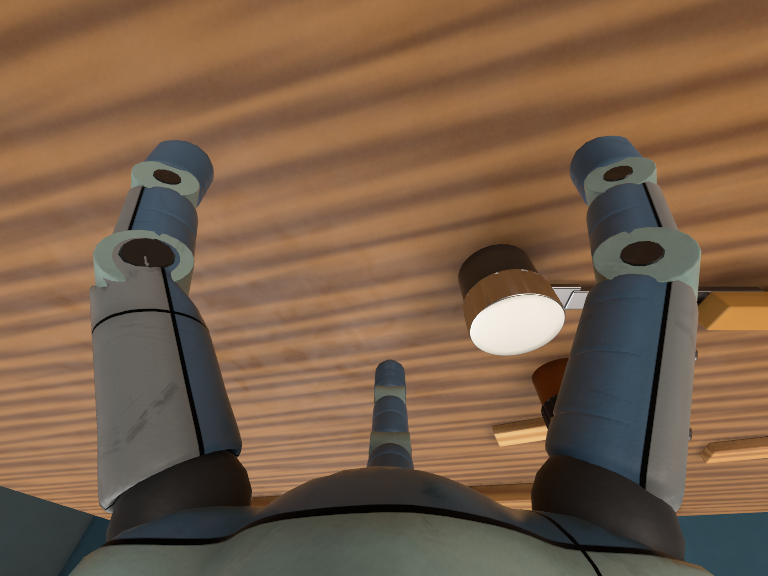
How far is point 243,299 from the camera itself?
0.283m

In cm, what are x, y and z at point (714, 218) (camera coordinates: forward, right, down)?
(22.2, 24.1, -5.1)

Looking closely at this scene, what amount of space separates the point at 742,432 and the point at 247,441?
2.407ft

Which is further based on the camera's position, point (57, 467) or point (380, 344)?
point (57, 467)

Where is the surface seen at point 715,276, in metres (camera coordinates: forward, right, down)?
(0.257, 0.279, -0.010)

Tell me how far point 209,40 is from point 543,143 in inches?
7.81

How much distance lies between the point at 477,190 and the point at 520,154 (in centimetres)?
3.3

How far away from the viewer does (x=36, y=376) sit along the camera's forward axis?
0.372 metres

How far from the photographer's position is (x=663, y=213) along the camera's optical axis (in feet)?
0.230

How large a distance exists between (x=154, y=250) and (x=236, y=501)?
54 mm

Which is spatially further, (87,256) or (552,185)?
(87,256)

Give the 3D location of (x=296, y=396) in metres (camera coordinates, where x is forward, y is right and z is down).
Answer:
(0.393, -0.113, 0.140)

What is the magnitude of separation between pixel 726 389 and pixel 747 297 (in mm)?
204

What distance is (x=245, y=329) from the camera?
0.310 meters

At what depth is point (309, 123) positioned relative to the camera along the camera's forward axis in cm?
18.6

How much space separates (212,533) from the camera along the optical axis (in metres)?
0.037

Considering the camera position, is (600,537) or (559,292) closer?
(600,537)

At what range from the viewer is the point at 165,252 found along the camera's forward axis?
0.225 feet

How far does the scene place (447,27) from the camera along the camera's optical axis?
0.512 ft

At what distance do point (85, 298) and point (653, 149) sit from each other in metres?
0.469

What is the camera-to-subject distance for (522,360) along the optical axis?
33.6cm

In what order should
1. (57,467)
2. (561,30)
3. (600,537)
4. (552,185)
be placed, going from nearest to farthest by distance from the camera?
(600,537)
(561,30)
(552,185)
(57,467)

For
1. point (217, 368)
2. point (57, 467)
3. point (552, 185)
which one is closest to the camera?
point (217, 368)
